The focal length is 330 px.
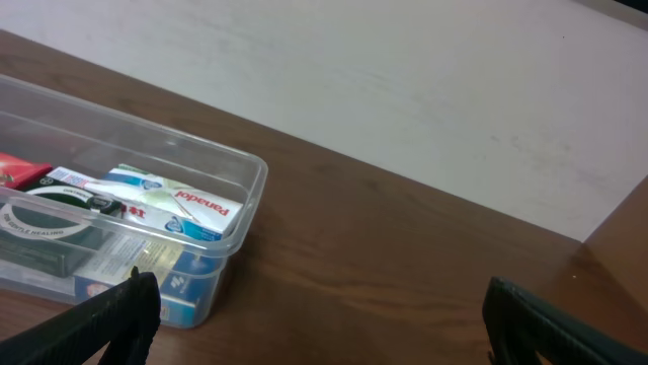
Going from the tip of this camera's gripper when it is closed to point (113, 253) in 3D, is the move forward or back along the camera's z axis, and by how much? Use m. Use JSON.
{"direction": "forward", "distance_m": 0.141}

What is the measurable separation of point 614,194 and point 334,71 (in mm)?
554

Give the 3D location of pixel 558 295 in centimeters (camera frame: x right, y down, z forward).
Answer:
(33.6, 16.2, 46.0)

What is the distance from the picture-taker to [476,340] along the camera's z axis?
338 millimetres

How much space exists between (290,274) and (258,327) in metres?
0.07

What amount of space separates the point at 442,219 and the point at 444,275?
14.4 centimetres

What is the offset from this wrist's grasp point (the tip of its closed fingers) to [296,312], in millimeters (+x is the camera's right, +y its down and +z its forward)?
(-22, 84, 201)

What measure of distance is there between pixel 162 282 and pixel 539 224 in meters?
0.68

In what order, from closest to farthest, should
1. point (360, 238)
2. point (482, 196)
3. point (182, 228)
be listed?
point (182, 228), point (360, 238), point (482, 196)

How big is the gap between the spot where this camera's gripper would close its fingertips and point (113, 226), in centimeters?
16.6

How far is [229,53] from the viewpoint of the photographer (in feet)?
1.87

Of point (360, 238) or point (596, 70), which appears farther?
point (596, 70)

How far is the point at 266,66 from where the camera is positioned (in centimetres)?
57.2

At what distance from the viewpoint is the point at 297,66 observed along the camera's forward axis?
0.56m

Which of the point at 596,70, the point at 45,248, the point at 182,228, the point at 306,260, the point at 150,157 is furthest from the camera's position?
the point at 596,70

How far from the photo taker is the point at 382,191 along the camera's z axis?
0.55 metres

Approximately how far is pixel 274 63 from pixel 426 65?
256 millimetres

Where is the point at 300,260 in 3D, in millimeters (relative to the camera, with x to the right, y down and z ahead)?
(-22, 85, 353)

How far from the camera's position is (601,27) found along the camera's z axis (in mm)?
482

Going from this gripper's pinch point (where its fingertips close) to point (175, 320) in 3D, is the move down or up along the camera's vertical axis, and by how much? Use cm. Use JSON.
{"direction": "down", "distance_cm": 7.0}

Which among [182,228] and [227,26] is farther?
[227,26]

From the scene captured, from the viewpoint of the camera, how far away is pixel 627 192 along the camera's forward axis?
1.926ft

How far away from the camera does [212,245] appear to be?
0.20 m

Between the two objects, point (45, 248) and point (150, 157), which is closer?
point (45, 248)

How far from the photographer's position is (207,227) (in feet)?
0.89

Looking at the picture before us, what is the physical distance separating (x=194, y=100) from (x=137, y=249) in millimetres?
428

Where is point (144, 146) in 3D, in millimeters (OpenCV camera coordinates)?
(-168, -33, 311)
